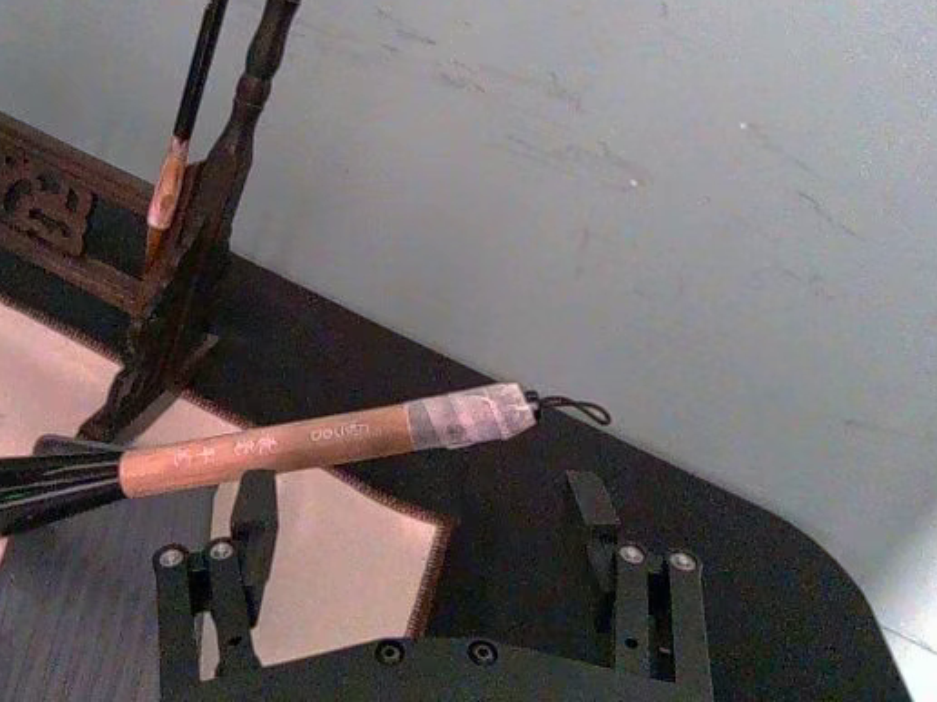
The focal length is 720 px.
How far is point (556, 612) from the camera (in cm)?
31.6
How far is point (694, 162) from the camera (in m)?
0.396
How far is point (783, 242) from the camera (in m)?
0.398
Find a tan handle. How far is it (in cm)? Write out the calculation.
Location: (487, 412)
Edges: (119, 481), (530, 405)
Apparent span = √((530 − 119)² + (481 − 405)²) = 418 px
Physical span ≈ 11.4 cm
Depth = focal length × physical span / apparent span = 720 × 11.4 / 418 = 19.6 cm
